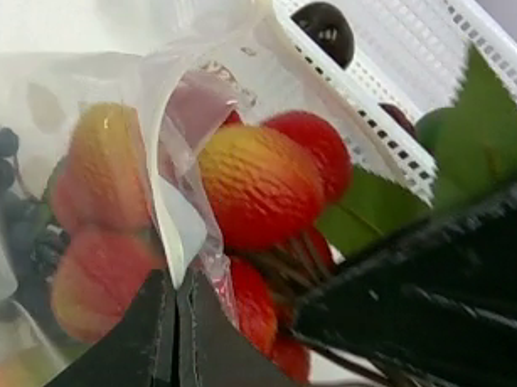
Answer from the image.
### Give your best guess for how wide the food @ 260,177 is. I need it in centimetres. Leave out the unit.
3.3

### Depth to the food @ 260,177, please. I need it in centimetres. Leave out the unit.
18.3

